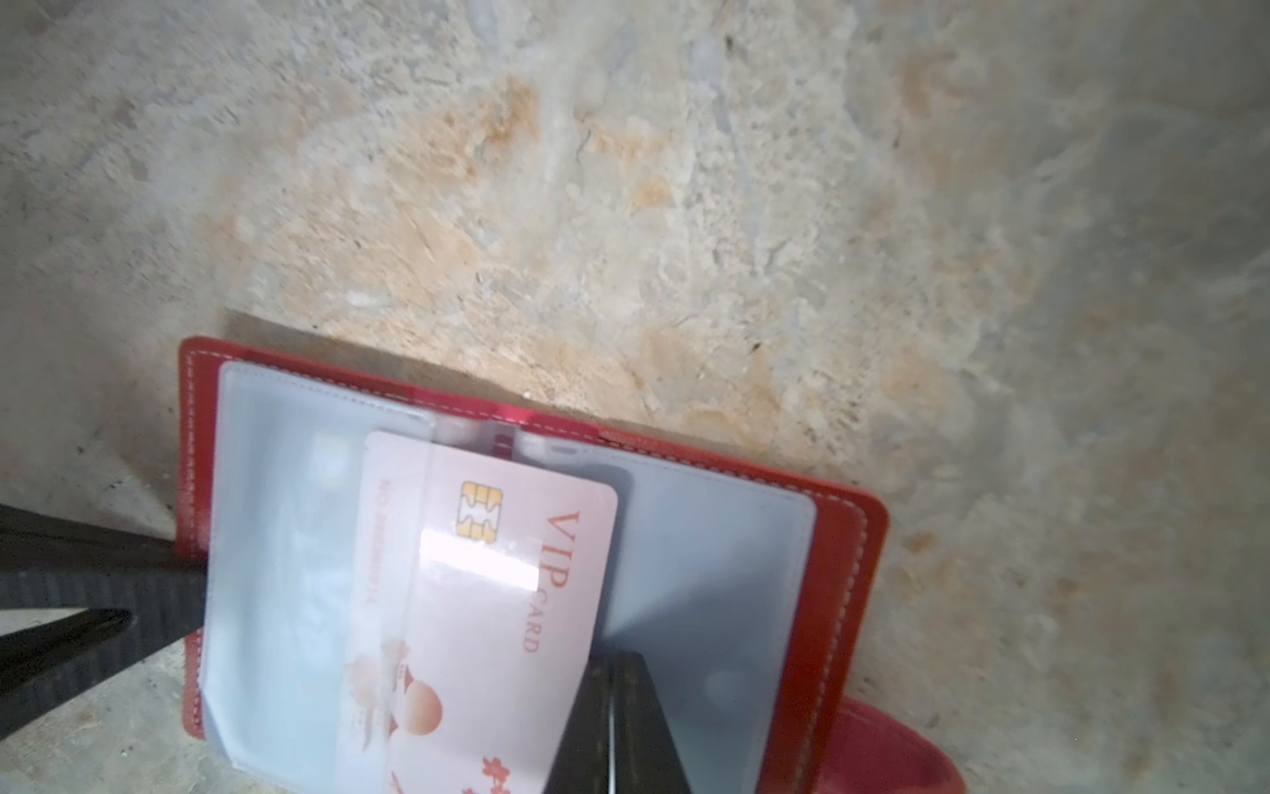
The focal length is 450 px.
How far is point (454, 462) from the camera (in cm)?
9.6
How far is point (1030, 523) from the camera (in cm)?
8.5
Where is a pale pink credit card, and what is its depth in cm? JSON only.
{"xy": [483, 536], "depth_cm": 9.6}
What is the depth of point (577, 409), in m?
0.100
